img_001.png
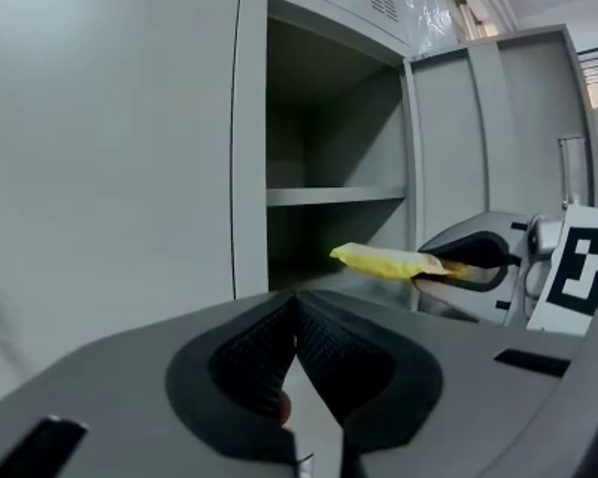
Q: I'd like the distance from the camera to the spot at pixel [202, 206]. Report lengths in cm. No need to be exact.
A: 16 centimeters.
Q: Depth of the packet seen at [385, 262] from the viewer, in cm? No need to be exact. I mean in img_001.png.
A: 23 centimeters.
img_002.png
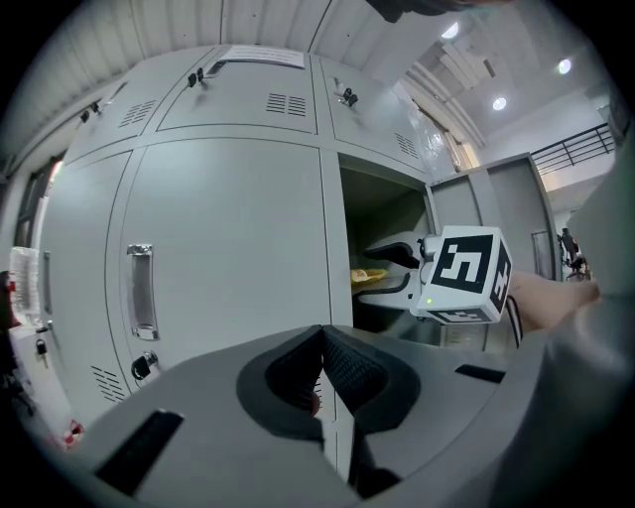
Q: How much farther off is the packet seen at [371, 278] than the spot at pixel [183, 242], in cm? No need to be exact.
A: 10 centimeters.
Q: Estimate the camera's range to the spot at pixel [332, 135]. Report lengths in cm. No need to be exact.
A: 21 centimeters.
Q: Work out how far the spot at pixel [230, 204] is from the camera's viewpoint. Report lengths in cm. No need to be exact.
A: 15 centimeters.
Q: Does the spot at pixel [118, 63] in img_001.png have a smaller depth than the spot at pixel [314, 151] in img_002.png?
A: Yes.
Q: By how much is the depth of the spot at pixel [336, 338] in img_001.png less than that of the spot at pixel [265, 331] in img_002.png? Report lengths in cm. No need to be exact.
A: 6 centimeters.
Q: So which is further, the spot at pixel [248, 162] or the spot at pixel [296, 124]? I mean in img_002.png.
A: The spot at pixel [296, 124].
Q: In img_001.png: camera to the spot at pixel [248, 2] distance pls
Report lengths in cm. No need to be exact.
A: 14 centimeters.
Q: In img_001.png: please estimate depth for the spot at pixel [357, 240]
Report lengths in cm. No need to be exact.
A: 51 centimeters.
